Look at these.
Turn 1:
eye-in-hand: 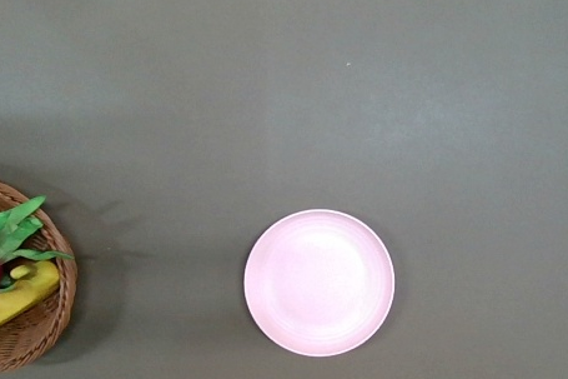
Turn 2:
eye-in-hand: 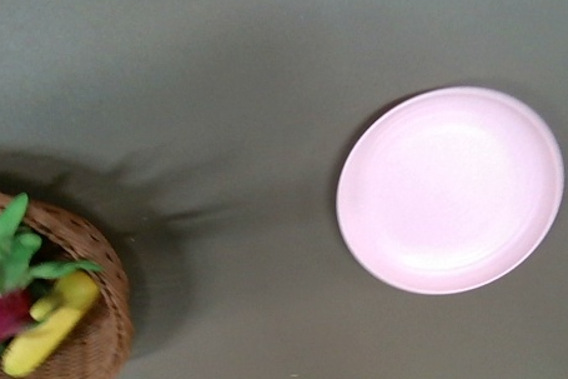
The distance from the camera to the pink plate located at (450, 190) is forty-four centimetres.
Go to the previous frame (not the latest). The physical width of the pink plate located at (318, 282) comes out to twenty centimetres.
